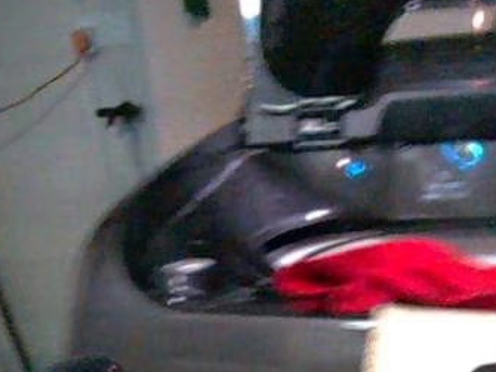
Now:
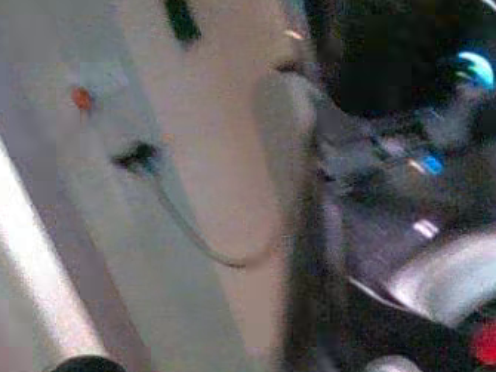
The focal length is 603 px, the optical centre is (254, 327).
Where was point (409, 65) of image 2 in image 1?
[338, 49]
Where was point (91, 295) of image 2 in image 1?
out of view
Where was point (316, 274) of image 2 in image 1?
[176, 189]
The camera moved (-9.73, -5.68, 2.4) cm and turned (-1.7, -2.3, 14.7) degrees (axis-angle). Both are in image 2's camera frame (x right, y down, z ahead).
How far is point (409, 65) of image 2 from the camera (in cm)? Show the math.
Match in image 1: (338, 49)
Lens distortion: small
With the camera's turn undone = (338, 49) rotated by (1.7, 2.3, -14.7) degrees = (287, 10)
Parallax in x = 287 - 409 = -122 px
Pixels from centre = 287 - 254 = 33 px
Depth = (focal length × move right - pixels from centre × move ahead) / parallax = (603 × (-9.73) - 33 × 2.4) / (-122) = (-5867.19 - 79.2) / (-122) = -5946.39 / (-122) = 48.7 cm
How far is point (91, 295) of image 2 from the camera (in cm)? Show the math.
Match in image 1: out of view, so can't triangulate
Estimated depth ≈ 22.3 cm
